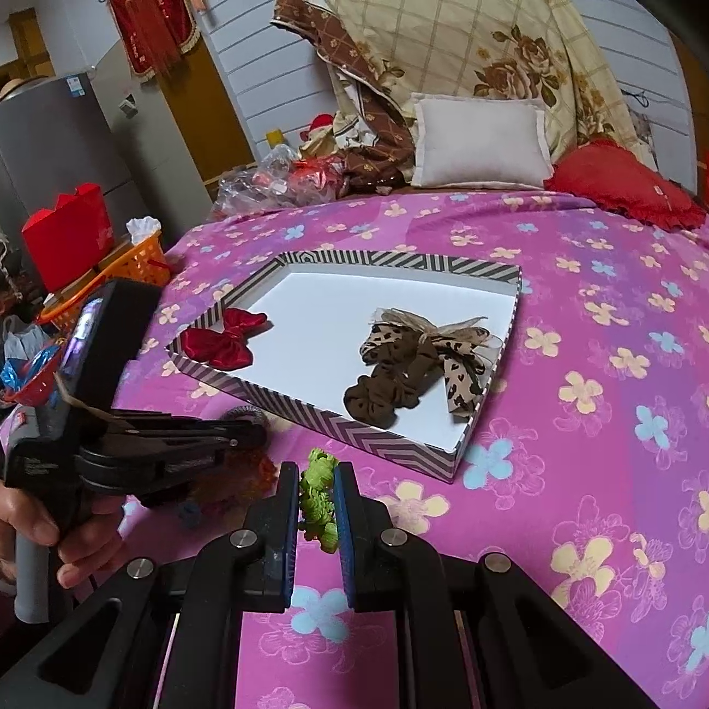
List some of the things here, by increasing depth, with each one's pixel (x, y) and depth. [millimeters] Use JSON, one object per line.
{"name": "brown scrunchie", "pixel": [374, 399], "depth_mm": 233}
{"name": "dark red scrunchie", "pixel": [227, 350], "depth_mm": 355}
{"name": "striped white box", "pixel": [320, 305], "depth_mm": 387}
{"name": "red bag", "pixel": [63, 243], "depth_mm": 477}
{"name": "white pillow", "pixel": [467, 142], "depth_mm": 662}
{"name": "red bag", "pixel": [324, 174], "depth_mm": 866}
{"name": "clear plastic bag", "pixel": [281, 180], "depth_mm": 936}

